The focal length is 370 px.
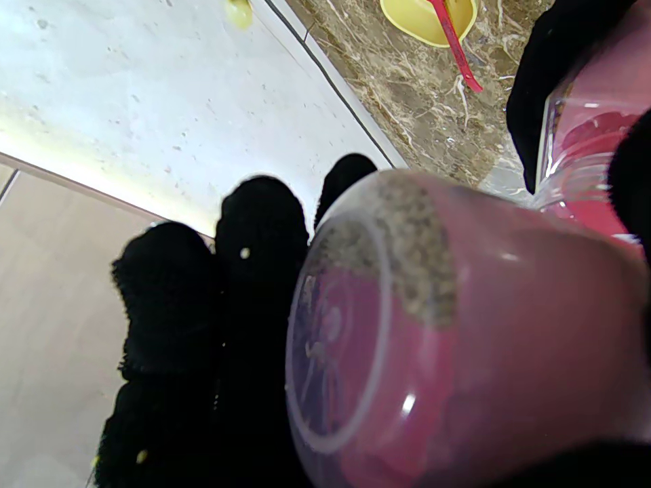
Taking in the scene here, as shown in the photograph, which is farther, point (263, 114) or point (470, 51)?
point (263, 114)

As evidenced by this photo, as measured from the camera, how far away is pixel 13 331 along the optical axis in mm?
383

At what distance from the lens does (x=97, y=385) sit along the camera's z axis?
0.48 metres

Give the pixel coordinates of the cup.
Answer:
(470,340)

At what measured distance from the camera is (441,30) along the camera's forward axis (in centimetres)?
38.0

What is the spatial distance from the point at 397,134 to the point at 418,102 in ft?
0.50

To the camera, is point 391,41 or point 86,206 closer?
point 86,206

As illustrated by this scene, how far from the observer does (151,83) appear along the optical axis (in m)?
0.40

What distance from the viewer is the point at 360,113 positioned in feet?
2.20

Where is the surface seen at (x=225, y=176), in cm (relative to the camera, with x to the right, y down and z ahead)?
(-12.9, -8.7, 48.9)

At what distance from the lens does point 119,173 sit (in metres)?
0.40

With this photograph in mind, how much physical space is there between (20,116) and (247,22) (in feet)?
0.93

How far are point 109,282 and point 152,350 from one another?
0.41 meters

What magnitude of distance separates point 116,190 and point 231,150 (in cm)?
14.5

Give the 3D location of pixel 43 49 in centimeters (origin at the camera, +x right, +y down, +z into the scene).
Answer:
(-24.1, -16.6, 32.7)

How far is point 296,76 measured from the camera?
54.9 cm

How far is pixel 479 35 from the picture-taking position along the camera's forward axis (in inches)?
16.39
